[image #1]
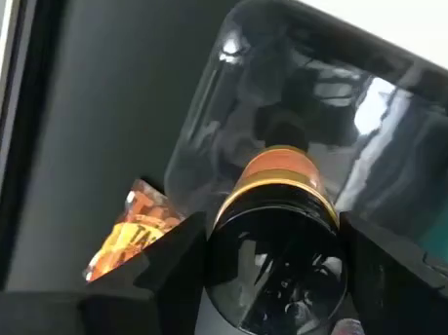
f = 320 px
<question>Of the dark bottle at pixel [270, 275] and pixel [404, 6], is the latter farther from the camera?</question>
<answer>Yes.</answer>
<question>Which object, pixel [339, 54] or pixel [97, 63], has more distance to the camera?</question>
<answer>Pixel [97, 63], I'd say.</answer>
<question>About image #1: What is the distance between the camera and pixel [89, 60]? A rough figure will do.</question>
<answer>The depth is 28 cm.</answer>
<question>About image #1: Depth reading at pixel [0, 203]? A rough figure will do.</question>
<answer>The camera is 31 cm from pixel [0, 203].</answer>
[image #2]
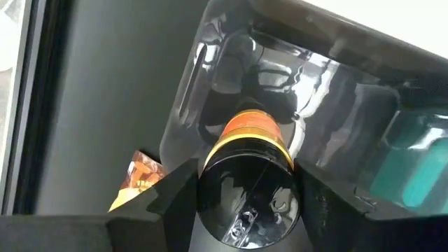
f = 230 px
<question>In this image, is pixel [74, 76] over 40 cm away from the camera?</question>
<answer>No.</answer>
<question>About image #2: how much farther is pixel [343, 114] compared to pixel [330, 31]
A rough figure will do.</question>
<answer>Around 6 cm deeper.</answer>
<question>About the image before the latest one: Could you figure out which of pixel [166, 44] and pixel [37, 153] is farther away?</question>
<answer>It's pixel [37, 153].</answer>
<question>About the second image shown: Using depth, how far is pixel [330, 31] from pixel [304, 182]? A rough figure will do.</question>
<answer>They're about 12 cm apart.</answer>
